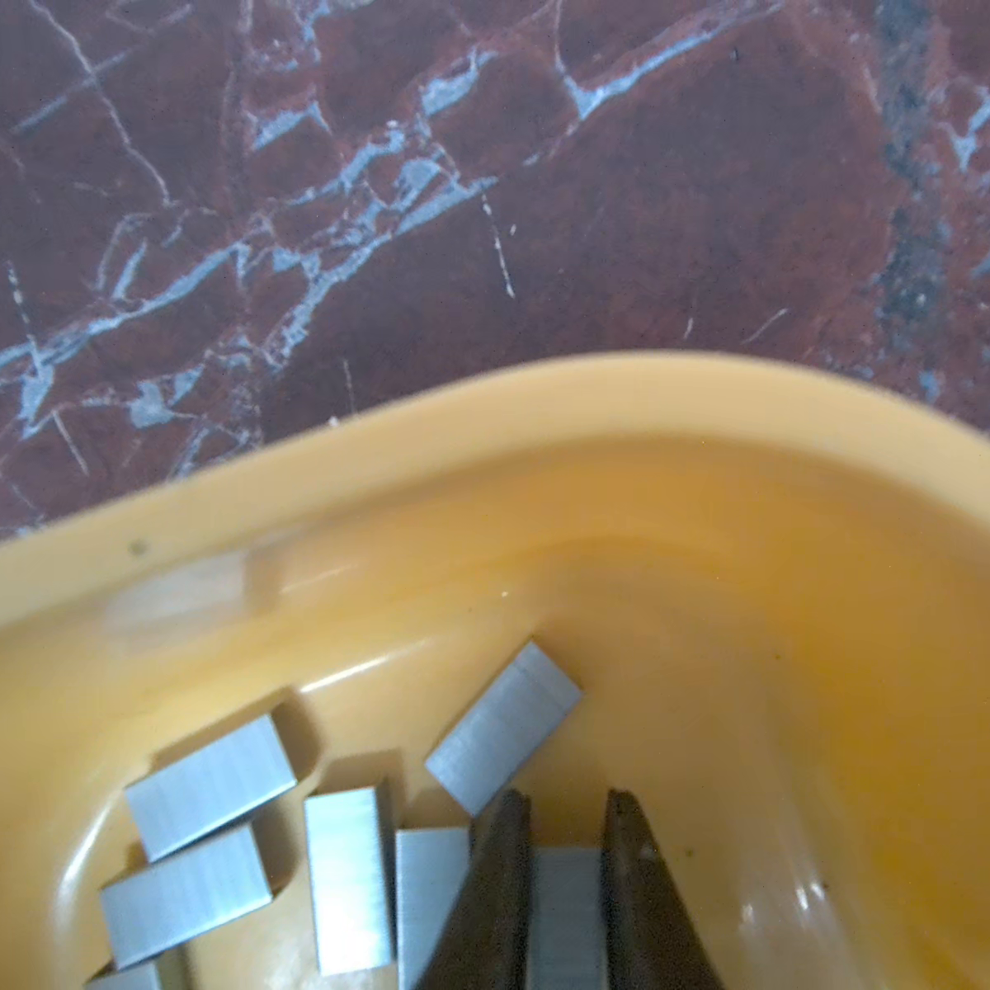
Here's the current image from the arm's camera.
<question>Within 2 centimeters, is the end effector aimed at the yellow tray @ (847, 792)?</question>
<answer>No</answer>
